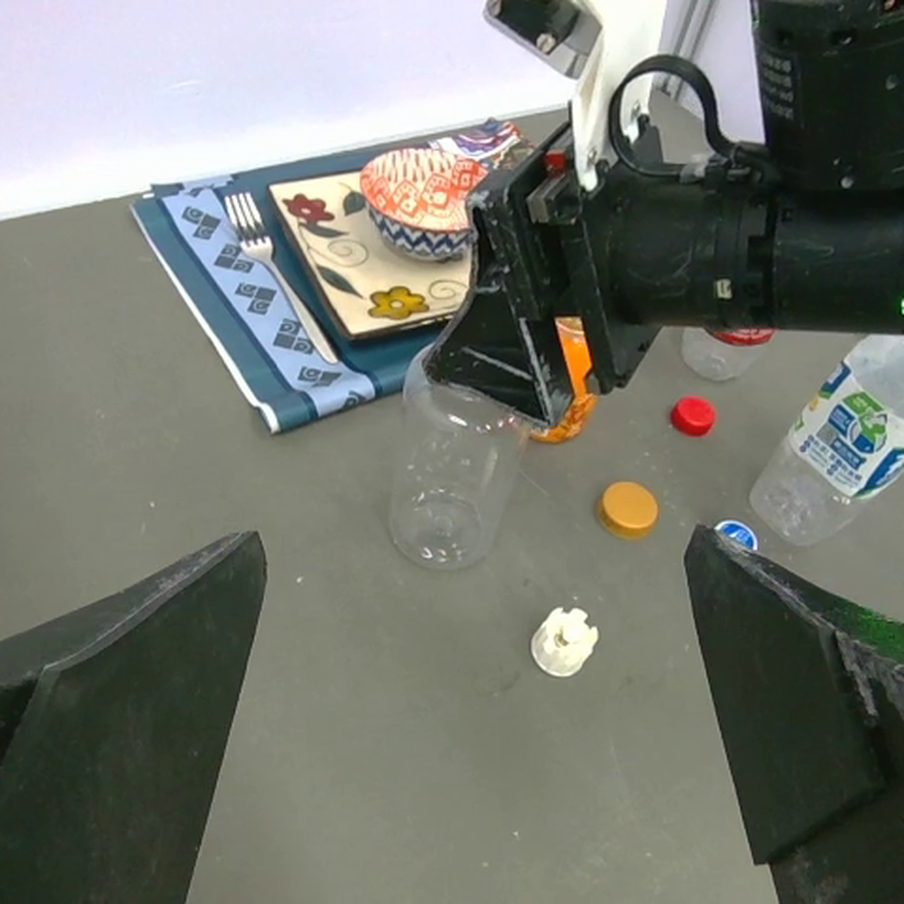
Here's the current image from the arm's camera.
> Moving your eyes downward from the top of the picture, which do you hit first: the white cap @ column 565, row 643 or the blue-white label bottle @ column 854, row 432?
(A) the white cap
(B) the blue-white label bottle
(B) the blue-white label bottle
> From the camera's view, a person staring at the white cap @ column 565, row 643 hears 'look at the blue-white label bottle @ column 854, row 432'. Which way do they turn, right or left?
(A) left
(B) right
(B) right
> Scanning the photo from left to right, which object comes up first: the blue-white label bottle @ column 854, row 432 or the white cap @ column 565, row 643?
(A) the blue-white label bottle
(B) the white cap
(B) the white cap
> After turning the picture upside down, would the blue-white label bottle @ column 854, row 432 end up nearer the top edge than the white cap @ column 565, row 643?
(A) yes
(B) no
(B) no
